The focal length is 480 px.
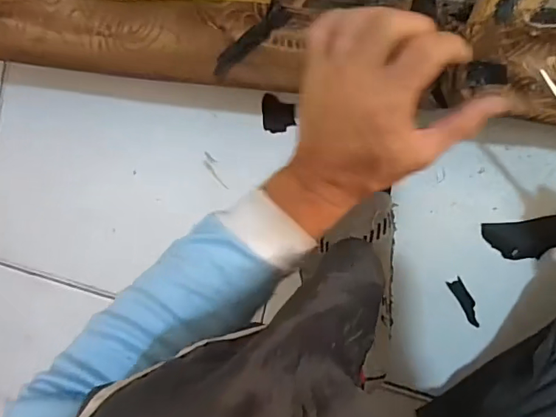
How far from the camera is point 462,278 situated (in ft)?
1.79

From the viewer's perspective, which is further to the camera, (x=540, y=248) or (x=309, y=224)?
(x=540, y=248)

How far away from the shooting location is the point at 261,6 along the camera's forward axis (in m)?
0.37

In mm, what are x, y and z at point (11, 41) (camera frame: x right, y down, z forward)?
(-235, -151, 442)

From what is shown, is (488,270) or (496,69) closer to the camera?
(496,69)

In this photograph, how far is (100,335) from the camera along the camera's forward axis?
34.5 cm

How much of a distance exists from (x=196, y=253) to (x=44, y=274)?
409 millimetres

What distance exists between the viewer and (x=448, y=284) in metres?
0.55

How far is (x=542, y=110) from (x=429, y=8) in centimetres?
12.2

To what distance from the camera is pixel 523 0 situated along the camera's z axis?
29.1 centimetres

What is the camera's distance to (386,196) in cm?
52.2

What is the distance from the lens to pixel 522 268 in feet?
1.72

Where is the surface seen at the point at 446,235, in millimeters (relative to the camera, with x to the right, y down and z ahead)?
(198, 31, 544)

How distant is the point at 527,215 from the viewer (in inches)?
20.04

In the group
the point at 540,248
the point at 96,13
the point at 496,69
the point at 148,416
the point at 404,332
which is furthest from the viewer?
the point at 404,332

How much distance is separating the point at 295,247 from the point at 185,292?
0.08 m

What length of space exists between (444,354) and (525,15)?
404 millimetres

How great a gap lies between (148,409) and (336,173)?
20.1 cm

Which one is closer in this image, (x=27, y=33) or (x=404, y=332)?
(x=27, y=33)

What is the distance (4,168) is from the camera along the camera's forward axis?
66.1cm

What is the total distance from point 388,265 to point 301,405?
338 millimetres

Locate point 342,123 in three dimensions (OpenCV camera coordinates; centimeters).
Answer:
(4.4, -5.7, 30.7)

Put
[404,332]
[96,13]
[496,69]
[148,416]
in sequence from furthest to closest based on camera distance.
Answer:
1. [404,332]
2. [96,13]
3. [496,69]
4. [148,416]
